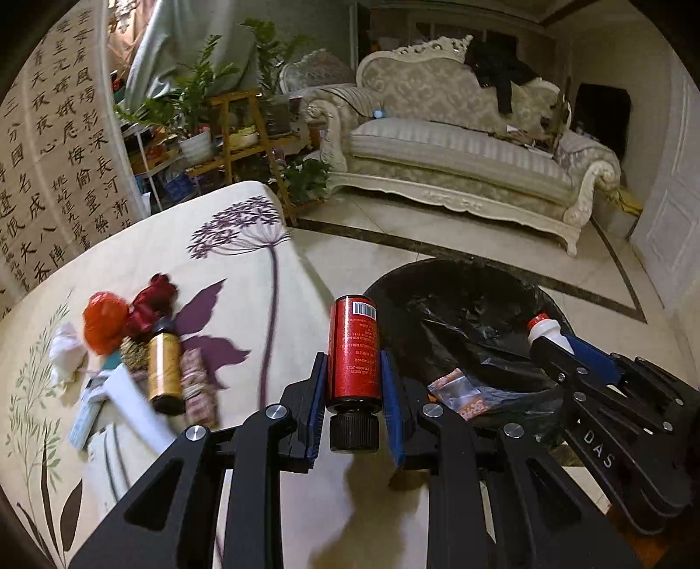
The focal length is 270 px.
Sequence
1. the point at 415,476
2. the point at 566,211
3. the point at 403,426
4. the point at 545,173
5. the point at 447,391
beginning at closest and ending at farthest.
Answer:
the point at 403,426
the point at 415,476
the point at 447,391
the point at 545,173
the point at 566,211

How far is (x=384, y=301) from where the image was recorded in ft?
1.041

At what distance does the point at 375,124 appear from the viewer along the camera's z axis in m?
1.288

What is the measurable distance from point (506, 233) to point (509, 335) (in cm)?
130.4

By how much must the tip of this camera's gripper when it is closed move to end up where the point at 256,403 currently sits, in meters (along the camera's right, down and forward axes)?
(-0.055, 0.028, 0.007)

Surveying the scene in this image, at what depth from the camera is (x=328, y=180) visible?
5.098 feet

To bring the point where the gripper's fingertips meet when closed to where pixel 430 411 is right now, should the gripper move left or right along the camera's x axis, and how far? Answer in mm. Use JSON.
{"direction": "right", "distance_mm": 24}

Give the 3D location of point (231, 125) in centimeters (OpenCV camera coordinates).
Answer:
(-54.8, -75.4, 94.1)

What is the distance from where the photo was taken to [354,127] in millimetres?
1319

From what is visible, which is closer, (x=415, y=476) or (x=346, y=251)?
(x=415, y=476)

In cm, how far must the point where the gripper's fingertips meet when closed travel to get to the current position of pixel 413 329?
22.7

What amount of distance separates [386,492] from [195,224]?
336mm

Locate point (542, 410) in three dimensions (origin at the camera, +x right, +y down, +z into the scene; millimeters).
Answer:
(199, 123, 211)

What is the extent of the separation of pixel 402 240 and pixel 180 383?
1272 millimetres

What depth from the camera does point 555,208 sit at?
1.125 m

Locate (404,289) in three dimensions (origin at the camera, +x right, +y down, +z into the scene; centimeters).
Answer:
(6.7, -0.6, 34.3)

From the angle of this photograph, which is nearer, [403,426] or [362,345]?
[403,426]

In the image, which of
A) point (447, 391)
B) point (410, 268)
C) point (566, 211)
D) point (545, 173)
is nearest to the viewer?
point (447, 391)

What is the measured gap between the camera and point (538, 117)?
4.027 ft

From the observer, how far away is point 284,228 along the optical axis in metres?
0.267

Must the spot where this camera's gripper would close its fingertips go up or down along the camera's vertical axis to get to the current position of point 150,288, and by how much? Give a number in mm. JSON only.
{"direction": "up", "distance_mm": 39}

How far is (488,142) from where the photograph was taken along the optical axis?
3.681 ft

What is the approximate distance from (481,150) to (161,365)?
1.470m

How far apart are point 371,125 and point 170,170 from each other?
43.96 inches

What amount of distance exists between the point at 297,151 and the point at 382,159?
1.337m

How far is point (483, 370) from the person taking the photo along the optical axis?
0.290 m

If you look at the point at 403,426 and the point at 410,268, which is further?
the point at 410,268
